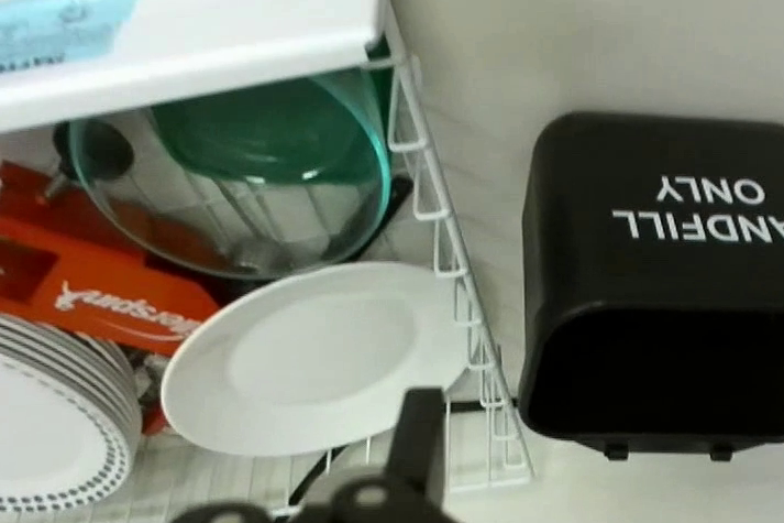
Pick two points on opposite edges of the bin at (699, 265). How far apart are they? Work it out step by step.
True size ≈ 19.9 cm
Edge pixels: (713, 458), (720, 120)
Size in pixels = sqrt((720 - 713)^2 + (458 - 120)^2) = 338 px
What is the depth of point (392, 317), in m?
0.594
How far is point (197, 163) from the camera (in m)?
0.413
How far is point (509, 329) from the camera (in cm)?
63.3
